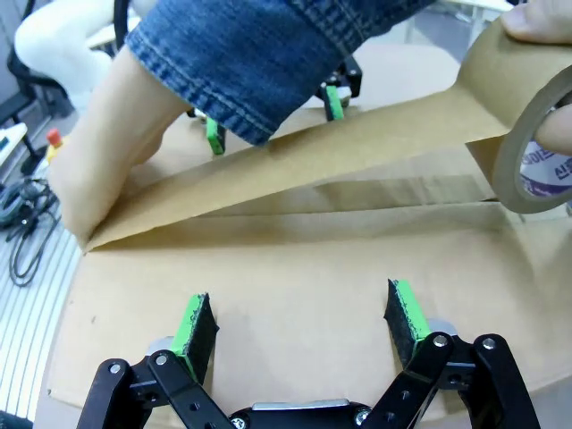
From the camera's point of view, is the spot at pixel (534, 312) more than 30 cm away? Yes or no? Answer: no
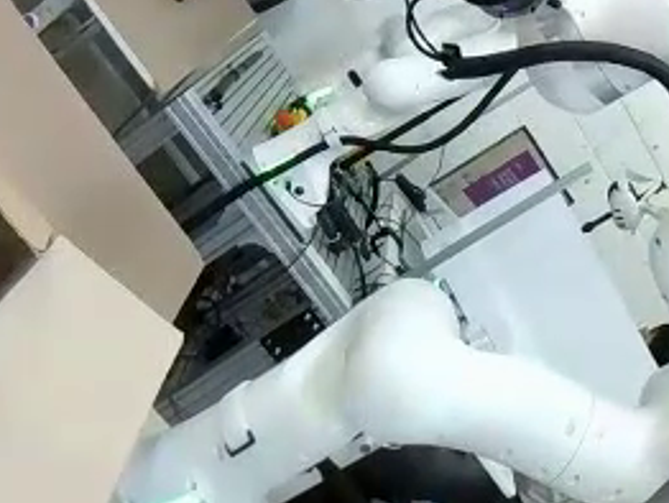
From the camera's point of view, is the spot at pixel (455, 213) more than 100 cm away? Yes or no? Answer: yes
